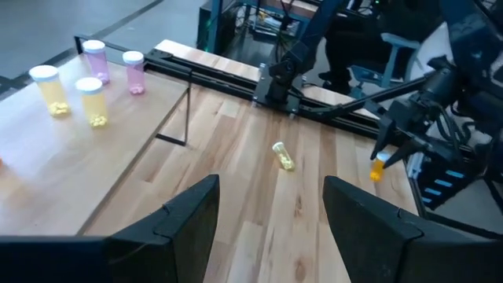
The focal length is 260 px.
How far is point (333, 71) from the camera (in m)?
1.96
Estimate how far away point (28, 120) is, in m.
0.32
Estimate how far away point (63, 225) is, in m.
0.24
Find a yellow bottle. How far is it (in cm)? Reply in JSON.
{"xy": [44, 74], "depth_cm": 29.6}
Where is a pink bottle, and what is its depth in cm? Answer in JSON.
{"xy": [93, 46], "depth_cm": 35.8}
